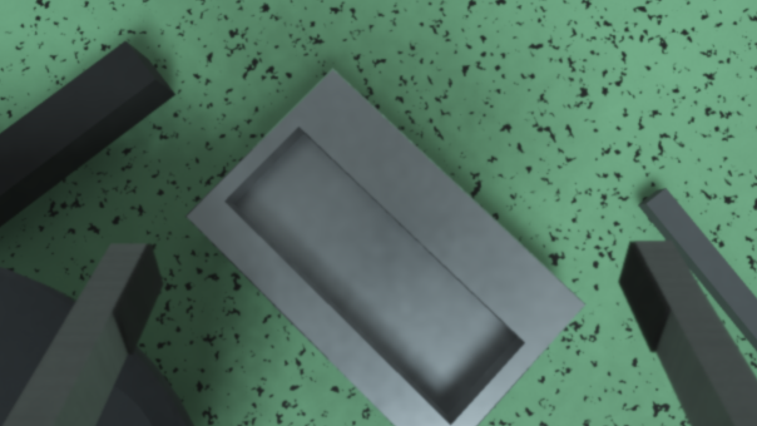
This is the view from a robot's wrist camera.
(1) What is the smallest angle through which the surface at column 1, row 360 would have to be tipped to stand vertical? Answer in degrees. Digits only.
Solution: 34
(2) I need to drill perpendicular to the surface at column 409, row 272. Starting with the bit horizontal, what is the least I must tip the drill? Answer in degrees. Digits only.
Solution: 90
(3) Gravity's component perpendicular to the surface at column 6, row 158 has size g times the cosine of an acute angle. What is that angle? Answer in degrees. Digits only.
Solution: 0
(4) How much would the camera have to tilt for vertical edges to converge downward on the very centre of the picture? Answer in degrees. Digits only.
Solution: 4
